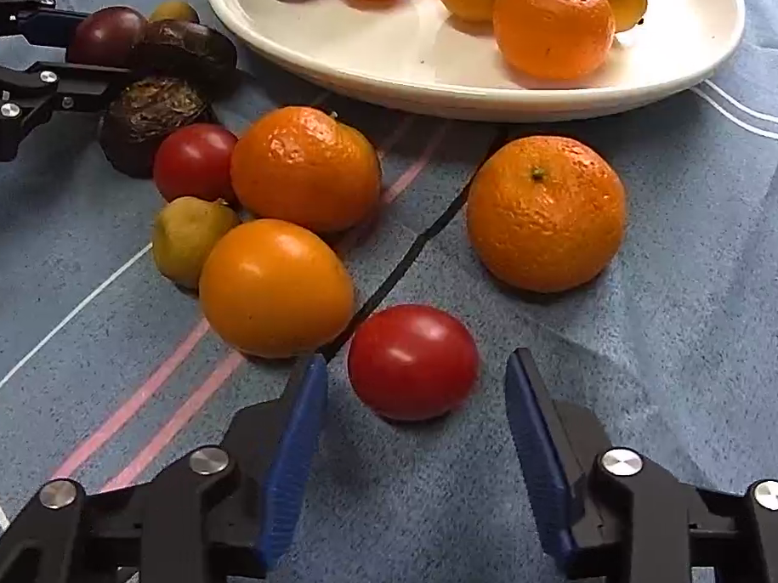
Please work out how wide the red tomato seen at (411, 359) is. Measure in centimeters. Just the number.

3.0

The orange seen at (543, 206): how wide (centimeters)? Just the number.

4.2

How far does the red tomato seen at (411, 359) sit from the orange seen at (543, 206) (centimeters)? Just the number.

4.9

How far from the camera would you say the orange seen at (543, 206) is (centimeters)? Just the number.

12.7

